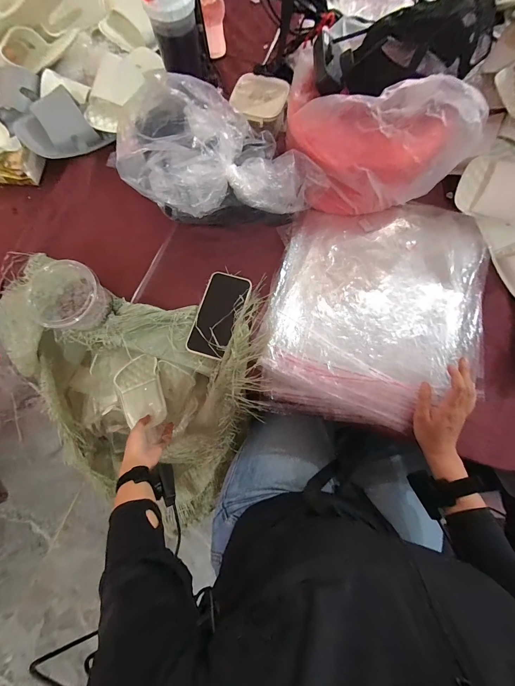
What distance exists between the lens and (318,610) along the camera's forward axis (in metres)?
0.191

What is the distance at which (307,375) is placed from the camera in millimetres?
481

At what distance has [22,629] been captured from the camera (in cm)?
87.2

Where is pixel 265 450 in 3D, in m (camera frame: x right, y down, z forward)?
(0.016, 0.204, 0.529)

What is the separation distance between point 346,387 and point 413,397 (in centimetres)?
10.9

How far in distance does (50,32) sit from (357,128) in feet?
2.456

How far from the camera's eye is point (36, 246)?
0.550 metres

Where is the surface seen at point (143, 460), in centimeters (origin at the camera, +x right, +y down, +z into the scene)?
(-21.5, 22.3, 52.8)

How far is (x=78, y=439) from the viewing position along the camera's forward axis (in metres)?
0.702

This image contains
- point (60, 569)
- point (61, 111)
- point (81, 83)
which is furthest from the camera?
point (60, 569)

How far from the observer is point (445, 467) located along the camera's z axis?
16.55 inches

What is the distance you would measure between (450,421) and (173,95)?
0.633 meters

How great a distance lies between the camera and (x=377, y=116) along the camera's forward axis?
0.387m

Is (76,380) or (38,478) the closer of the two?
(76,380)

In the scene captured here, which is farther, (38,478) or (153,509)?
(38,478)

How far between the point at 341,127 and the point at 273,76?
0.282 meters

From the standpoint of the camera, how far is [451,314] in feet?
1.649

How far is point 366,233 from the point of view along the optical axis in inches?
21.25

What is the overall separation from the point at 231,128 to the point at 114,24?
18.50 inches

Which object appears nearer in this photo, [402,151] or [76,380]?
[402,151]

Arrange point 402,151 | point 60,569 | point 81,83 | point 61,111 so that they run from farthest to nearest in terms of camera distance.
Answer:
point 60,569
point 81,83
point 61,111
point 402,151

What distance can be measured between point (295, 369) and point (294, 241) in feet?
0.820

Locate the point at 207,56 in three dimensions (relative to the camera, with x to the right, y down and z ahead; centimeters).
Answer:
(-11.1, -63.9, 62.1)
